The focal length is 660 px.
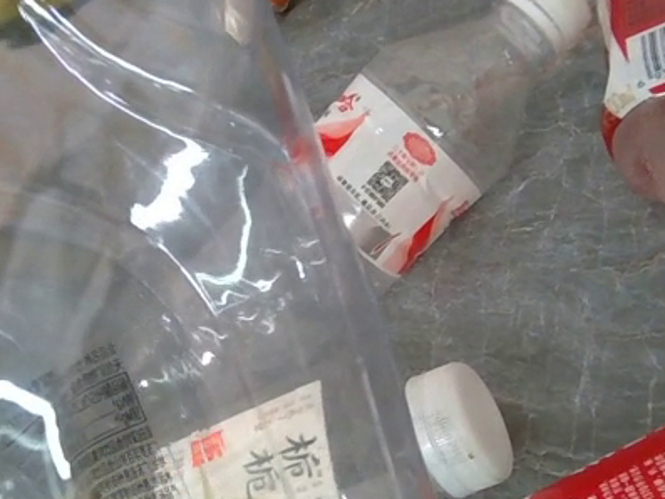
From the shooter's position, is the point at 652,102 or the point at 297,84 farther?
the point at 297,84

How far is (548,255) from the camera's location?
24.5 cm

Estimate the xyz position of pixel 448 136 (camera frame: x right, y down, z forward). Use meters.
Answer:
(0.040, -0.039, 0.233)

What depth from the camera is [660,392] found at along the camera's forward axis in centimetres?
20.2

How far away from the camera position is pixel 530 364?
231 mm

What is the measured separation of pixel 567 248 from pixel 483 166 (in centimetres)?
4.2

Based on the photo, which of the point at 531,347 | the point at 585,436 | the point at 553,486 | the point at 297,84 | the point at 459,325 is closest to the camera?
the point at 553,486

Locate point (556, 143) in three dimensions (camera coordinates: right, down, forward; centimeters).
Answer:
(8.8, -4.1, 26.5)

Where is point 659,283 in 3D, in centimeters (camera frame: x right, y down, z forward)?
(10.6, 1.1, 21.7)

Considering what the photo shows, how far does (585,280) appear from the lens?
233mm

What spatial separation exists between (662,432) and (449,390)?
6.0cm

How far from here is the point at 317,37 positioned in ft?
1.30

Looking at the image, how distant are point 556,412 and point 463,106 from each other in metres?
0.11

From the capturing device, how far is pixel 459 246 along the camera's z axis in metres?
0.27

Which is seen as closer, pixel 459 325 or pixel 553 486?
pixel 553 486

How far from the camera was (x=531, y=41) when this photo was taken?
247 mm

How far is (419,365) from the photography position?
0.841 ft

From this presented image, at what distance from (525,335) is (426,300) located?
45mm

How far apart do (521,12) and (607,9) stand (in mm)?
49

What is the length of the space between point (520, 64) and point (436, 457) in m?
0.15

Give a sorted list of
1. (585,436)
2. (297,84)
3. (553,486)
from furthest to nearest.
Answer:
1. (297,84)
2. (585,436)
3. (553,486)

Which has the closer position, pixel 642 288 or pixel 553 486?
pixel 553 486

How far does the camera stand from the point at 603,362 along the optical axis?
0.709 ft
